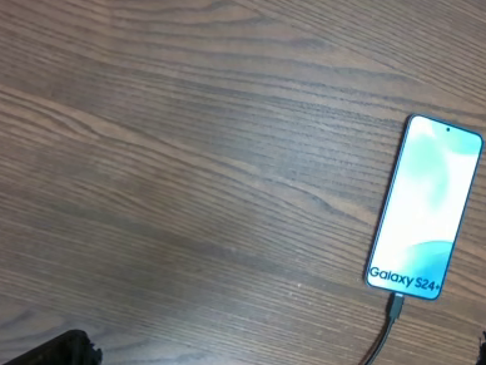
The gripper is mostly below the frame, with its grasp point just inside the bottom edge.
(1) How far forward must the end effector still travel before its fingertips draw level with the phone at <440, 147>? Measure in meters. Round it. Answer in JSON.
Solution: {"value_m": 0.28}
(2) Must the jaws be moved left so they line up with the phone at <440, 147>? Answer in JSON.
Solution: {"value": false}
